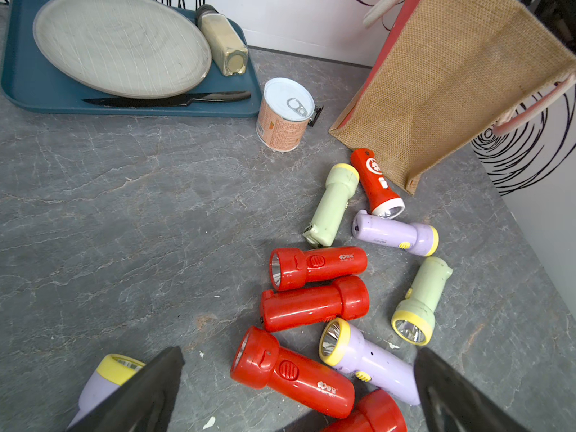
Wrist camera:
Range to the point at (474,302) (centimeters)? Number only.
37.0
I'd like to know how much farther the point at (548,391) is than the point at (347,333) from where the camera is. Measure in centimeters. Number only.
9.4
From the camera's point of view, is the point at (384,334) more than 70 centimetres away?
no
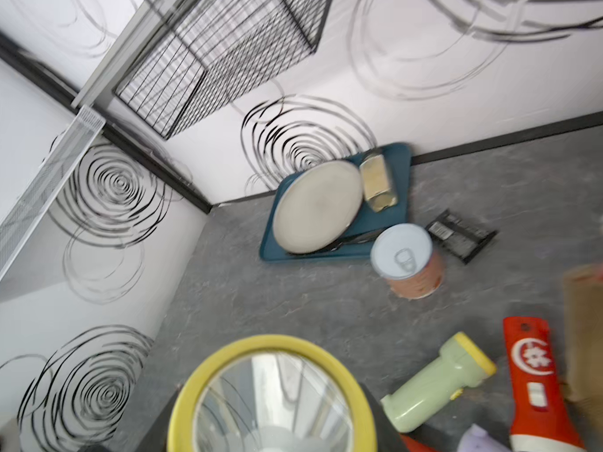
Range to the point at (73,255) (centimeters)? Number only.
65.7
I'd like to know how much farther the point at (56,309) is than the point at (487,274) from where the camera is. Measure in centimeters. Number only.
23.2
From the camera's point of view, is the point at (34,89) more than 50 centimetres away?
yes
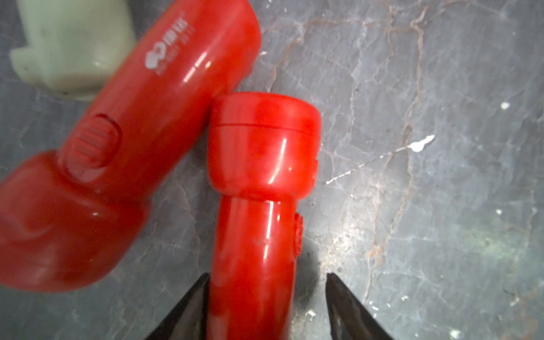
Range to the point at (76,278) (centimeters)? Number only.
6.7
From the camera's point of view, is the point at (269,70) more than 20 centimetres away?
no
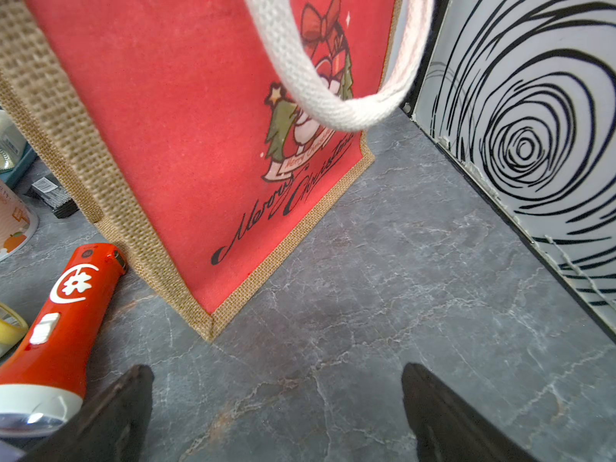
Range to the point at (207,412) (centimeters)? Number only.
15.1
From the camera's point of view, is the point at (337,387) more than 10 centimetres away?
yes
